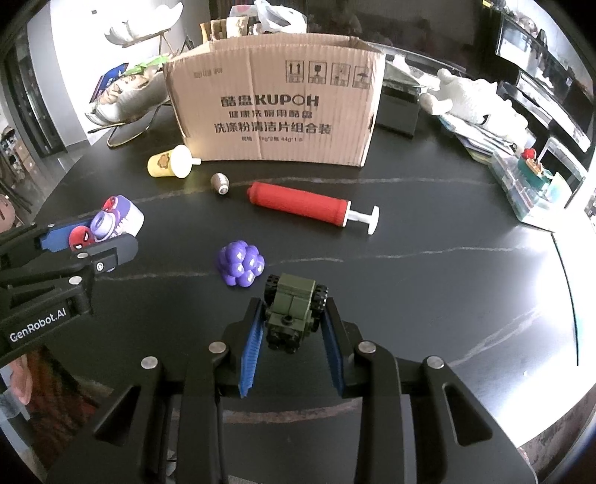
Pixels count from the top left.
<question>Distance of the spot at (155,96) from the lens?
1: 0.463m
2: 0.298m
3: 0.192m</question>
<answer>2</answer>
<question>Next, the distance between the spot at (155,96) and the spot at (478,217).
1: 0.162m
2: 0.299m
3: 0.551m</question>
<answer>3</answer>
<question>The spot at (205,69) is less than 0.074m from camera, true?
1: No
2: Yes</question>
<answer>1</answer>
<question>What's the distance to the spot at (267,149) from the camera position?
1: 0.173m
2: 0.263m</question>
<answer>2</answer>
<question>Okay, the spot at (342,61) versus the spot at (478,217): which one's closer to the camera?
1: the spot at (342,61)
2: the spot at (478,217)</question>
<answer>1</answer>
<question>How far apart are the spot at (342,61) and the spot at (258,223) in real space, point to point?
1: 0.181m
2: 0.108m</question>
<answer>1</answer>
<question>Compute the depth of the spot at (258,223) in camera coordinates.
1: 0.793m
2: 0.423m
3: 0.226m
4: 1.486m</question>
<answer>3</answer>
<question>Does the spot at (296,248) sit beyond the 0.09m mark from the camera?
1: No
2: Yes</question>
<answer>2</answer>
